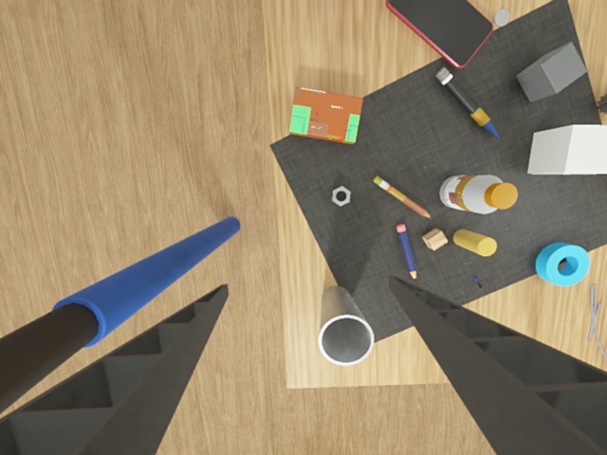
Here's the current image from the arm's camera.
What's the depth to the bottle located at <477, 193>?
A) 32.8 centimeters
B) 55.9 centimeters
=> A
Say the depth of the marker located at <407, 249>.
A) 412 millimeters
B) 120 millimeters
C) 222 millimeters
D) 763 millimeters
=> A
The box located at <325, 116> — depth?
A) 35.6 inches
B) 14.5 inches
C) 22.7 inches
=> B
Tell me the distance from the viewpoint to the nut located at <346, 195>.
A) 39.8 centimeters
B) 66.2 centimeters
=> A
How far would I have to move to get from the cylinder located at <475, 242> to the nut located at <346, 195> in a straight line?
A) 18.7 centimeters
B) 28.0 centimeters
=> A
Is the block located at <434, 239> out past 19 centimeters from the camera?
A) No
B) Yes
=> B
